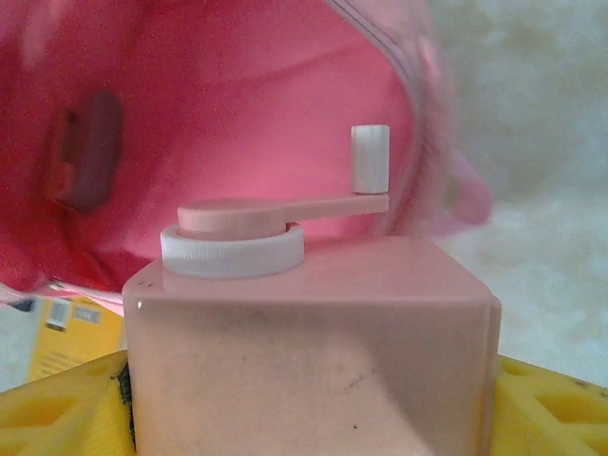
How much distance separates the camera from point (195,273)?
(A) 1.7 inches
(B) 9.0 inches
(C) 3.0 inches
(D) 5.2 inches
C
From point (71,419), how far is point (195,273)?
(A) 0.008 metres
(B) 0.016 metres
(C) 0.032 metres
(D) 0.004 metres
C
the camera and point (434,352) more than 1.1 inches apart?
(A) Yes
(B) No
A
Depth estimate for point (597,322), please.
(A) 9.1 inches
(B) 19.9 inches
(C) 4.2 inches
A
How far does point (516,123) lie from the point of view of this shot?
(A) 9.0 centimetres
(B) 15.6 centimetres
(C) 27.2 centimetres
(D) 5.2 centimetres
C
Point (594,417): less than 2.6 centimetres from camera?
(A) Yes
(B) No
B
